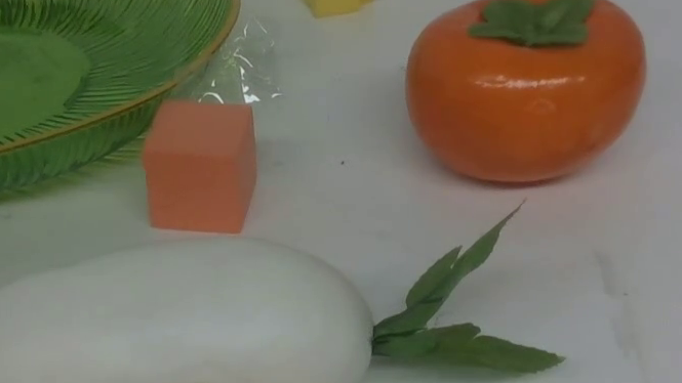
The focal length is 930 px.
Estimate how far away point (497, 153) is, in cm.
34.2
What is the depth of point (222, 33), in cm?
38.8
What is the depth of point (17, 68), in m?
0.443
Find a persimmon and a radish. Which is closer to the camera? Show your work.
Persimmon: at (527, 67), depth ~ 32.6 cm
Radish: at (185, 341), depth ~ 25.9 cm
Compare the depths: 25.9 < 32.6
Closer: radish
